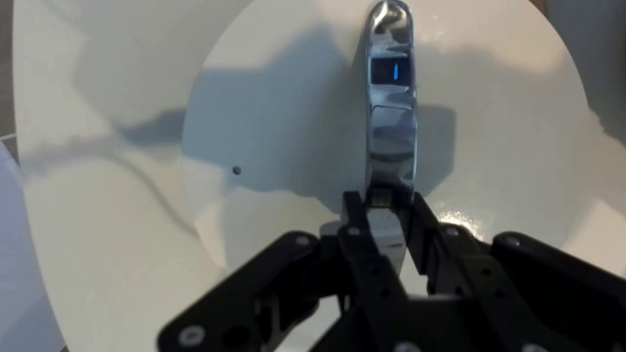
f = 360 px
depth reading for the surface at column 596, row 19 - 19 cm
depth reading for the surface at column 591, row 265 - 11 cm
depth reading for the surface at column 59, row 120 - 25 cm
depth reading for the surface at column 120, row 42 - 23 cm
